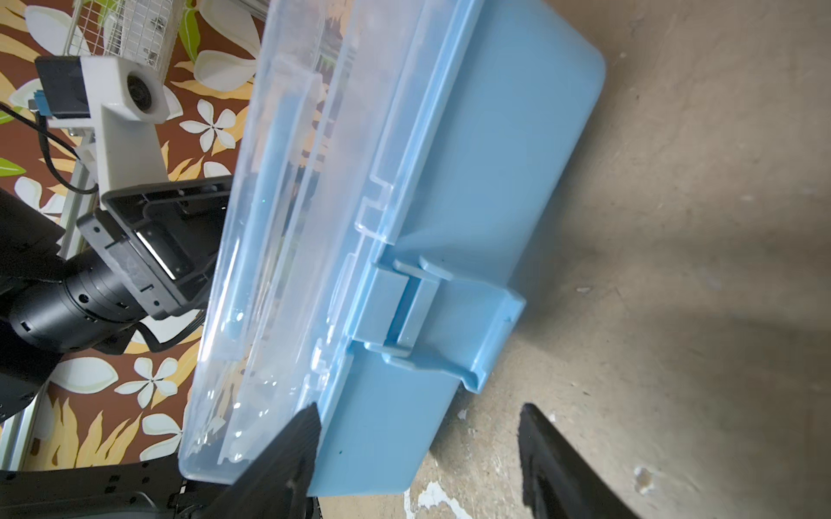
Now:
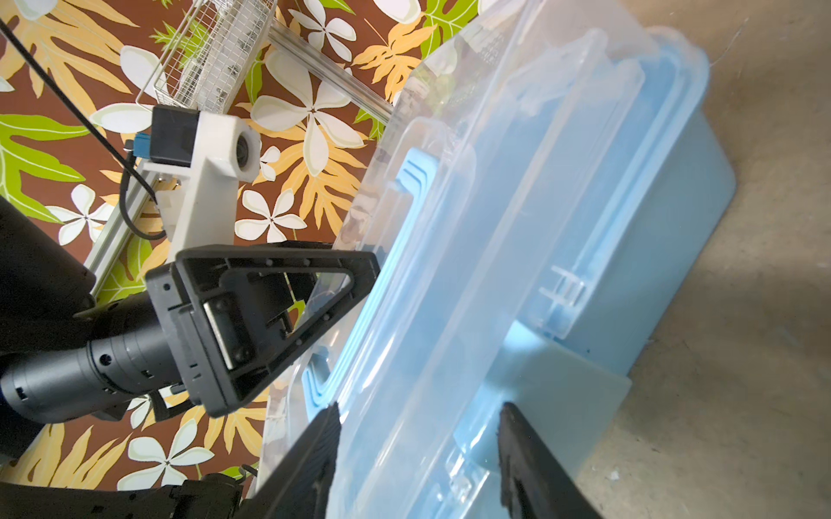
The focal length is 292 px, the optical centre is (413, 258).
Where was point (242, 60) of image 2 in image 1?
[165, 10]
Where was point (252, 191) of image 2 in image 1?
[213, 162]
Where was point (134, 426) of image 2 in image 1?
[143, 405]
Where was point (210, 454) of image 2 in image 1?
hidden
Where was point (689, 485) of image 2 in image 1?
[612, 424]
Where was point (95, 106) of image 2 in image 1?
[13, 85]
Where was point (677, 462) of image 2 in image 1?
[603, 404]
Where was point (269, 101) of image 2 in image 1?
[212, 57]
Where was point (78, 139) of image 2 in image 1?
[4, 127]
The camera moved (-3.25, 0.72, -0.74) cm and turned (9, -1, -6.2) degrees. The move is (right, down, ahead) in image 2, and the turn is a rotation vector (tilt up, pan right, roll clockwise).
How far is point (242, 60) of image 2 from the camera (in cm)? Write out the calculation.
Same point in image 1: (165, 10)
Lens distortion: small, but non-square pixels can throw off triangulation
Depth by eye: about 51.0 cm
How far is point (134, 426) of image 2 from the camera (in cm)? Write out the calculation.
Same point in image 1: (143, 405)
Lens distortion: small, but non-square pixels can throw off triangulation
Depth by eye: about 56.8 cm
